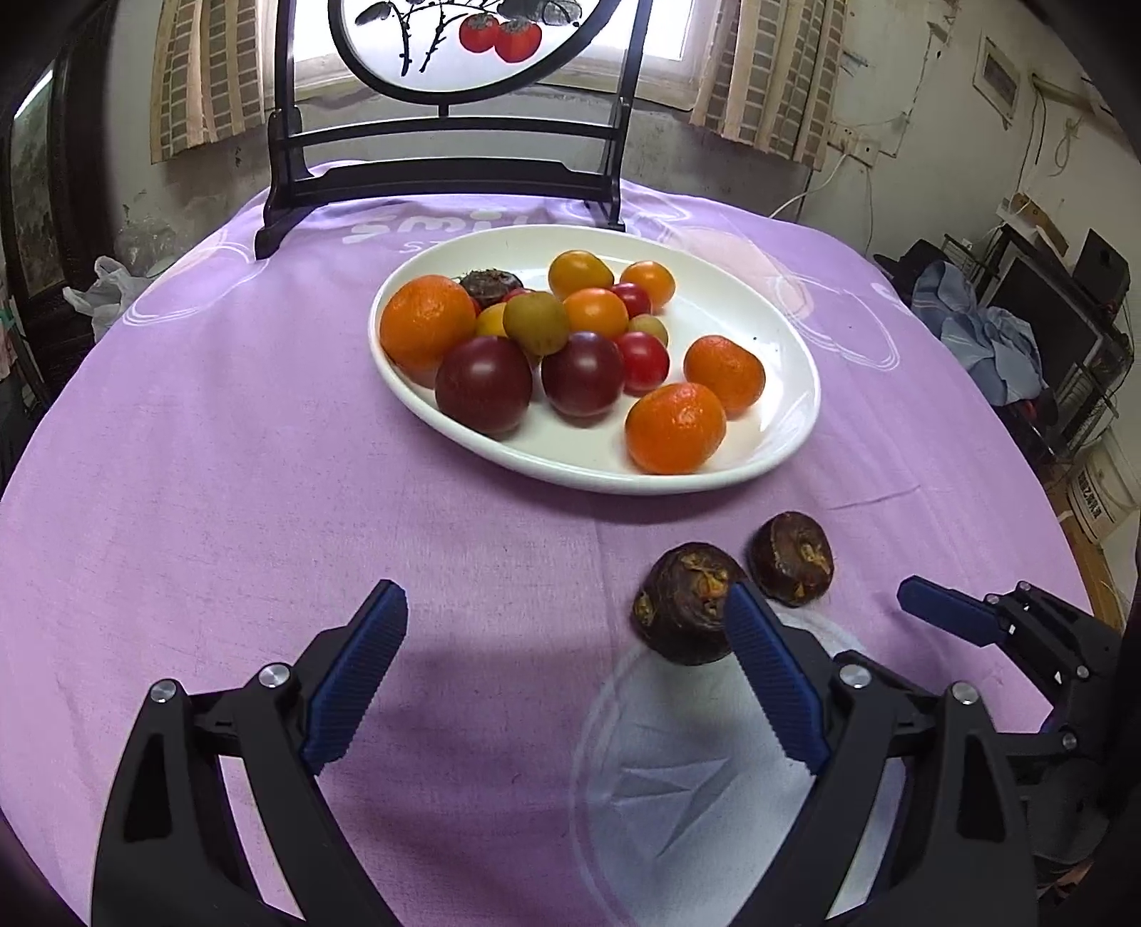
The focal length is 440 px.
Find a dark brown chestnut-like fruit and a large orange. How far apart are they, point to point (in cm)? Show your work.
Dark brown chestnut-like fruit: pixel (790, 561), depth ~ 15.6 cm
Large orange: pixel (675, 426), depth ~ 16.5 cm
Difference in the image plane ~ 7.1 cm
Depth difference = 16.5 - 15.6 = 0.9 cm
Total distance = sqrt(difference in the image plane**2 + depth difference**2) = sqrt(7.1**2 + 0.9**2) = 7.2 cm
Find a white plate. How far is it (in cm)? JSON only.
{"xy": [774, 416], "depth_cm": 21.5}
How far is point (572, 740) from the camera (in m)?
0.125
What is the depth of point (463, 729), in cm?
12.2
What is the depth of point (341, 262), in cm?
28.5
